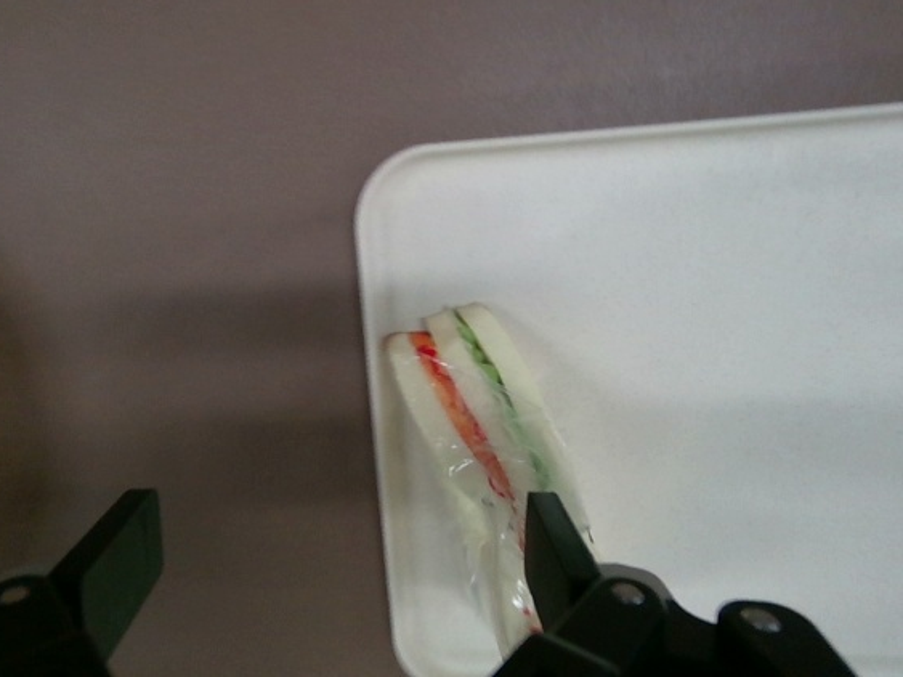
jaw alignment to the tray near column 711, row 324:
Right 6.0 inches, up 0.9 inches.
lateral correction for the sandwich near column 473, row 417:
Right.
depth of the sandwich near column 473, row 417:
9.9 inches.
